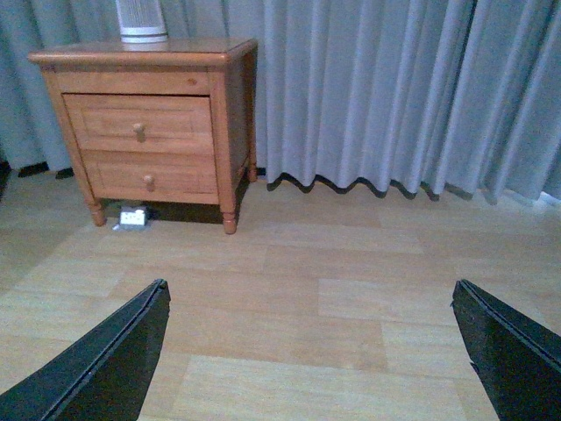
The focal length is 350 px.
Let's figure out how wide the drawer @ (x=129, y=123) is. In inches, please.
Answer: 5.5in wide.
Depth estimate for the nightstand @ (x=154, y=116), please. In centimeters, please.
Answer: Somewhere near 85.0cm.
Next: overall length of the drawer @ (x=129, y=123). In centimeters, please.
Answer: I'd say 36.6cm.
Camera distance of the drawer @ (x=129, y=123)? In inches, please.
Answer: Around 34.1in.
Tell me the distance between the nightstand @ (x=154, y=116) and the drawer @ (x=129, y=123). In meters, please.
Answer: Close to 0.073m.
